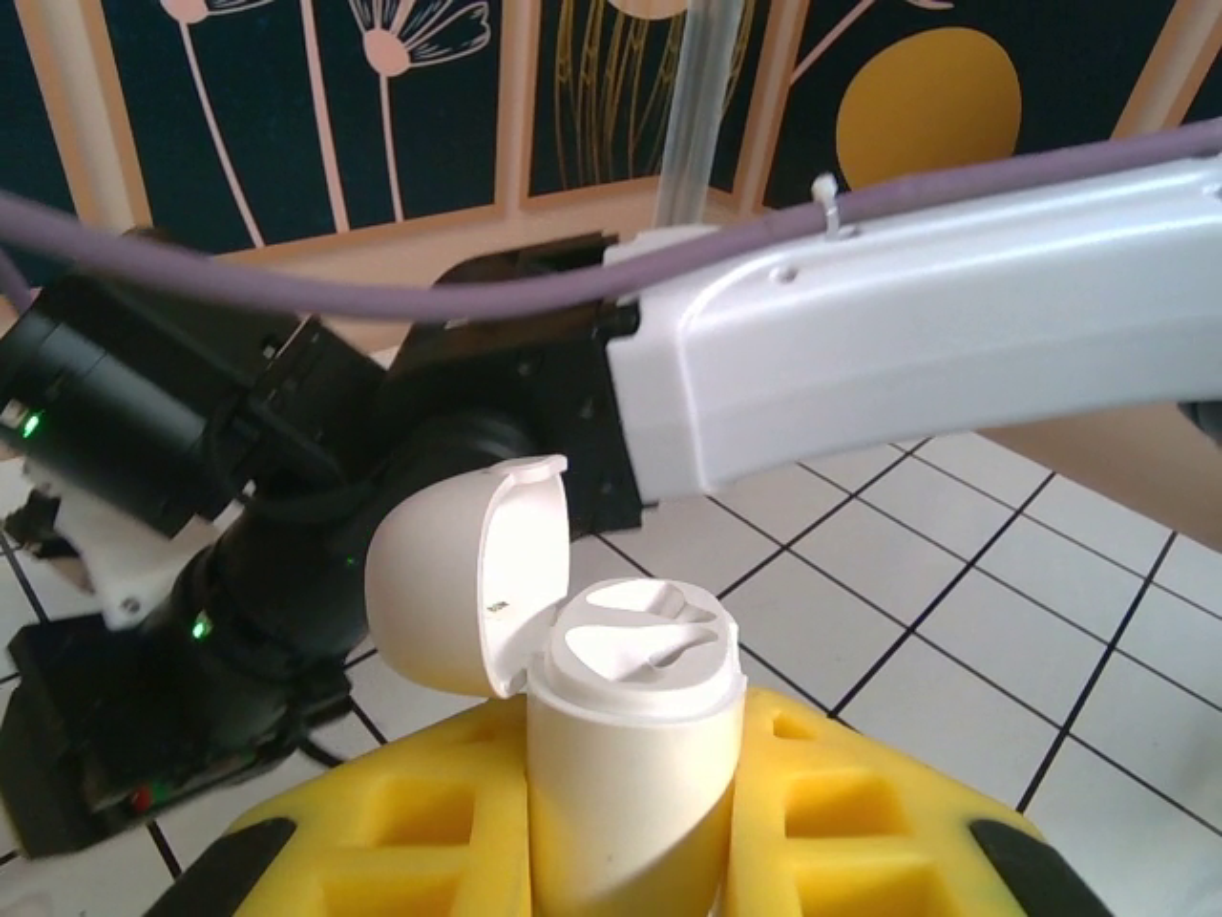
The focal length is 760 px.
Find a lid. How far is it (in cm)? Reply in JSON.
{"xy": [468, 558], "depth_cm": 6.7}
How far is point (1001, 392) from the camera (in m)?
0.180
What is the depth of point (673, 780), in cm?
6.5
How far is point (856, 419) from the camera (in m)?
0.183
